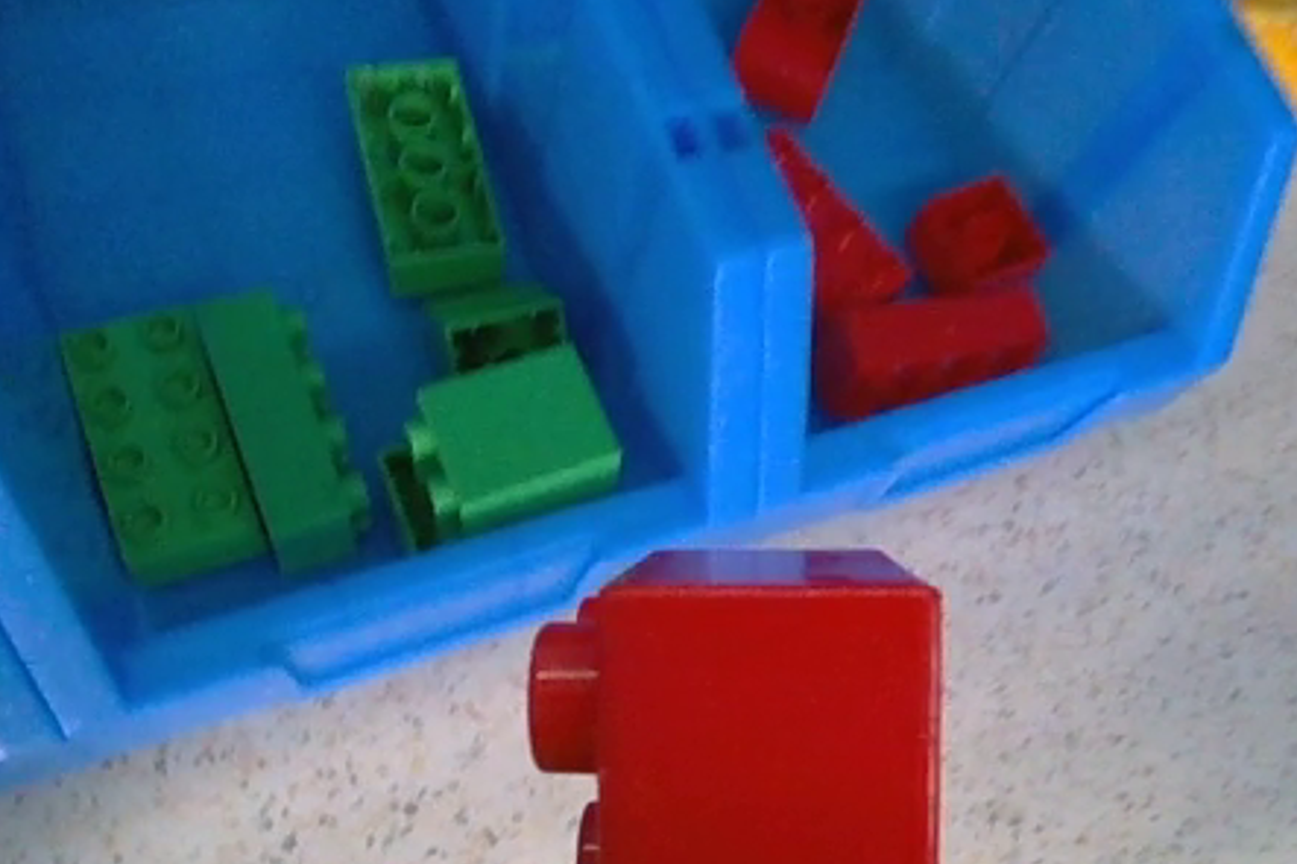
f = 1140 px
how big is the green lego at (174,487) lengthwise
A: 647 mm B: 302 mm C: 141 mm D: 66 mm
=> D
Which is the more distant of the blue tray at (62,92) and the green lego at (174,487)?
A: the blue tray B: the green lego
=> A
